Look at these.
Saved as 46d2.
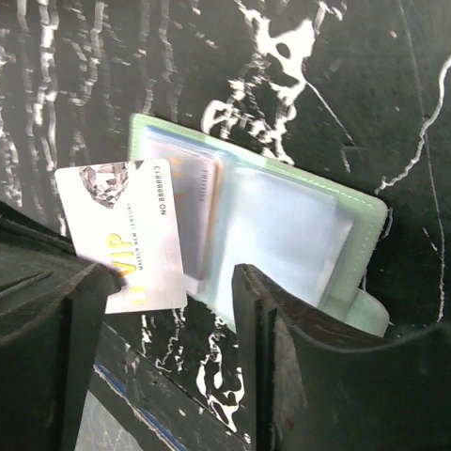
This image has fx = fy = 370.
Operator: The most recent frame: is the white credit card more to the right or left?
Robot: Left.
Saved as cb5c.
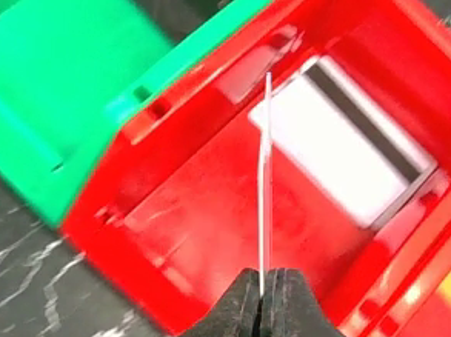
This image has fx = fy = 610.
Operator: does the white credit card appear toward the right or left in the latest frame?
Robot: Right.
